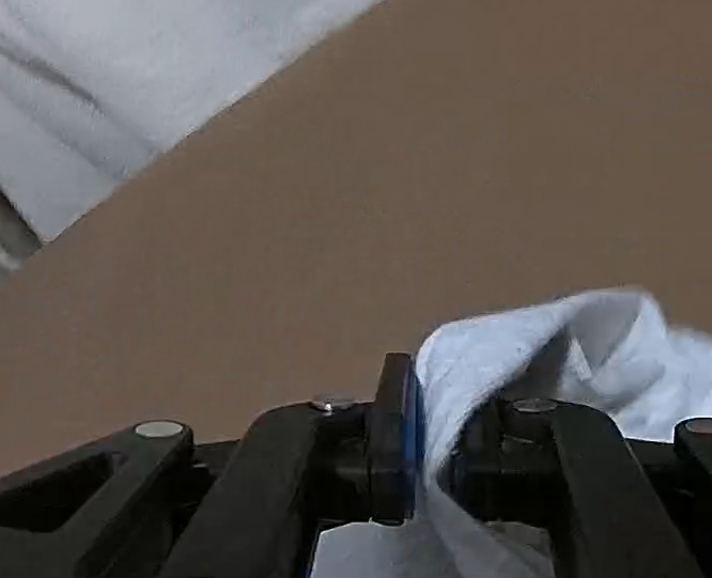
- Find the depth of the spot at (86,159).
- About 99.5 cm.
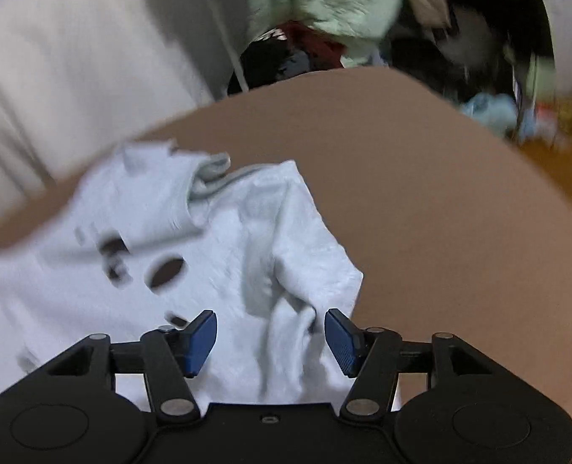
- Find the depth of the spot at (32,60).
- About 53.8 cm.
